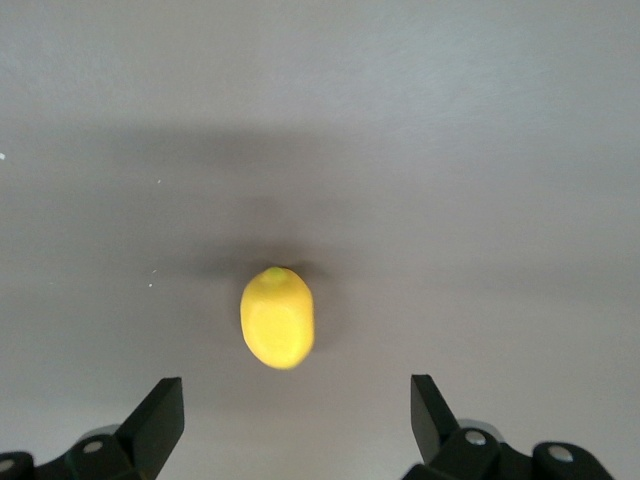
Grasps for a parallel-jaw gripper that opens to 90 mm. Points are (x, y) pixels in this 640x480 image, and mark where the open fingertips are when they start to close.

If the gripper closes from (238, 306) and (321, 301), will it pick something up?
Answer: Yes

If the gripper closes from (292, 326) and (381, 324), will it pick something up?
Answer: No

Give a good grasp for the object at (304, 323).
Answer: [[235, 315], [327, 310]]

